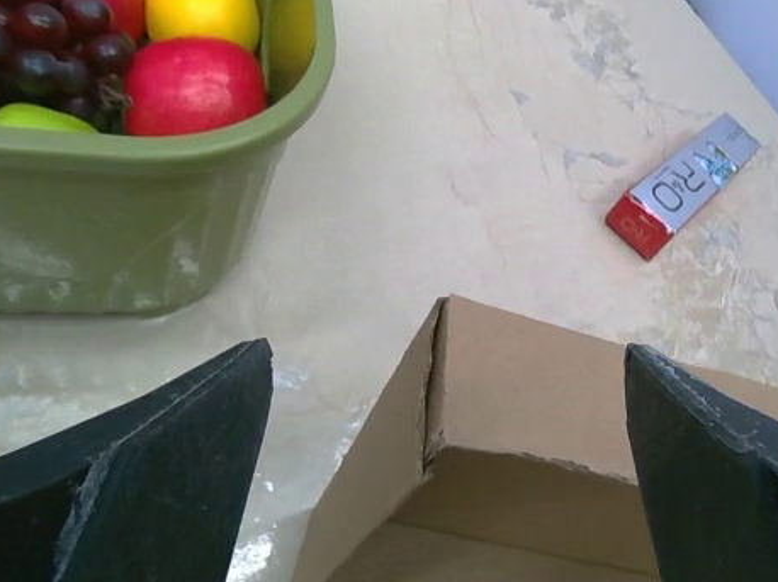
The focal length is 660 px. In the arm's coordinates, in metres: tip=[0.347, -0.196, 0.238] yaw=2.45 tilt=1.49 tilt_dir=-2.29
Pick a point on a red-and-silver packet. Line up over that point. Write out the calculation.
Red-and-silver packet: pixel (687, 187)
Spot straight below the gripper: (320, 526)
Gap right in the picture: about 0.257 m
Gap up in the picture: about 0.285 m
Picture right, in the arm's axes = (cos(yaw), sin(yaw)) = (cos(2.45), sin(2.45)) = (-0.770, 0.638)
Picture up, in the arm's axes = (-sin(yaw), cos(yaw)) = (-0.638, -0.770)
Move = gap right * picture right + gap up * picture up = 0.257 * (-0.770, 0.638) + 0.285 * (-0.638, -0.770) = (-0.380, -0.055) m
New position = tip + move = (0.347, -0.196) + (-0.380, -0.055) = (-0.033, -0.251) m
Distance to move = sqrt((-0.380)^2 + (-0.055)^2) = 0.384 m
Lined up to begin with (within 0.02 m)? 0.384 >= 0.02, so no
